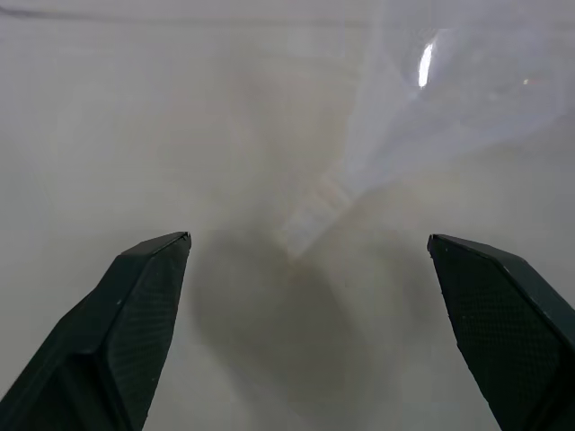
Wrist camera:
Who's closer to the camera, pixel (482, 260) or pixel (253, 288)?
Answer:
Pixel (482, 260)
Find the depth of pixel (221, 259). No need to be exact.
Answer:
Approx. 0.11 meters
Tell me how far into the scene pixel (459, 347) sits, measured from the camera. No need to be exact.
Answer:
Approx. 0.08 meters
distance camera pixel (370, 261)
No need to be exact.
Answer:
Approx. 0.11 meters
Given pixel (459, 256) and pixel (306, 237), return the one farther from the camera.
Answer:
Pixel (306, 237)
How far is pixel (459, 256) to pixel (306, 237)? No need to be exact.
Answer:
Approx. 0.04 meters
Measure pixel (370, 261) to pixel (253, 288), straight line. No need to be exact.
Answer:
Approx. 0.04 meters
